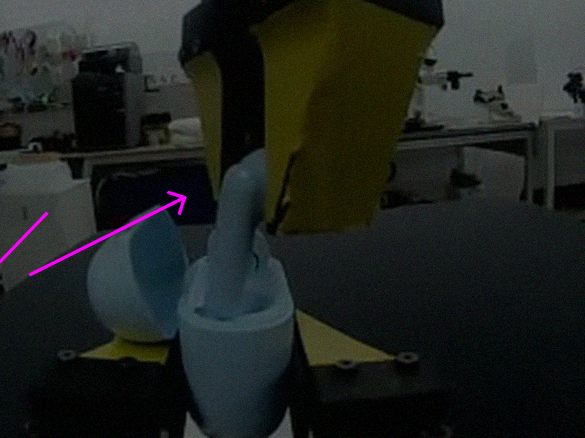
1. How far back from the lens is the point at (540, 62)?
2920 millimeters
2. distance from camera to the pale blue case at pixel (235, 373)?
92 millimeters
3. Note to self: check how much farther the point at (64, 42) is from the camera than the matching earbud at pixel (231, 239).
2780 millimeters
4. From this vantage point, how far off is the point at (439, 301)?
388 millimeters
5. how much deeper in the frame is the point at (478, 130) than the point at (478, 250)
1758 millimeters
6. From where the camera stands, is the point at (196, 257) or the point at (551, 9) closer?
the point at (196, 257)
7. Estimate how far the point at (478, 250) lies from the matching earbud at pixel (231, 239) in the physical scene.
462 millimeters
